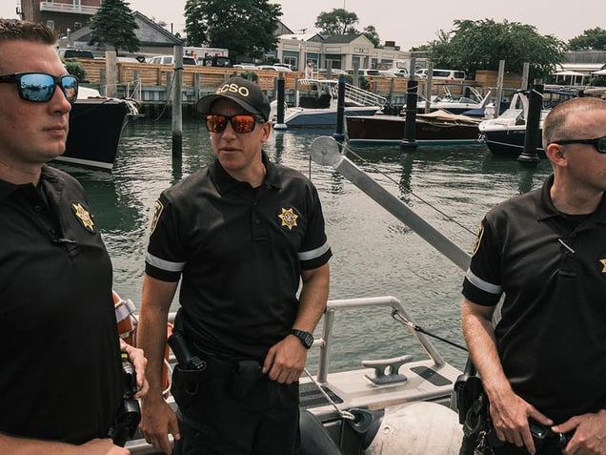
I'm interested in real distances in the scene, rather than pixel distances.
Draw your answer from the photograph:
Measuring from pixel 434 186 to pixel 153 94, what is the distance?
2099 cm

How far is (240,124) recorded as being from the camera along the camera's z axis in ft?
7.97

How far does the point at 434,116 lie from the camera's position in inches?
1074

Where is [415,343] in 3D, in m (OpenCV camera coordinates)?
(1.22, 1.26, 6.83)

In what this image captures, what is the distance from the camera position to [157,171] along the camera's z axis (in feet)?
59.8

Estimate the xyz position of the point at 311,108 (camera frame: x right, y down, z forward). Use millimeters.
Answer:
(453, -6692, 35381)

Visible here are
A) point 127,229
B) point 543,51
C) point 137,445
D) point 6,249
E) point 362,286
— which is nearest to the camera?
point 6,249

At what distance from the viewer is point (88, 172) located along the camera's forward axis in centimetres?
1731

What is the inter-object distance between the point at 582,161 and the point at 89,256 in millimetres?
1667

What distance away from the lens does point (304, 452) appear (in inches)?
106

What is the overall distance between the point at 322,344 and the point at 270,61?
5992 centimetres

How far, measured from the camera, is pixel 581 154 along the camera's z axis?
2.22 m

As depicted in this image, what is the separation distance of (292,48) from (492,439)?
71.3 meters

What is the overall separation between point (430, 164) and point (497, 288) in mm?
20386

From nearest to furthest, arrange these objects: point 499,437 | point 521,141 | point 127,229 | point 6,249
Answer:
point 6,249
point 499,437
point 127,229
point 521,141

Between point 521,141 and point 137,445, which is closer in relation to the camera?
point 137,445

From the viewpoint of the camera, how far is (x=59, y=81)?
5.47ft

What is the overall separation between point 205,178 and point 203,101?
318 mm

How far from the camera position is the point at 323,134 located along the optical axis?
30.6 m

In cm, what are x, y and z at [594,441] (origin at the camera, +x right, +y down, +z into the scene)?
(96, 70, 208)

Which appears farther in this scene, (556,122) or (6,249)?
(556,122)

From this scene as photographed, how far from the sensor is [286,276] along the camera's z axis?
94.9 inches

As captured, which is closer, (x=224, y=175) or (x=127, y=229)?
(x=224, y=175)
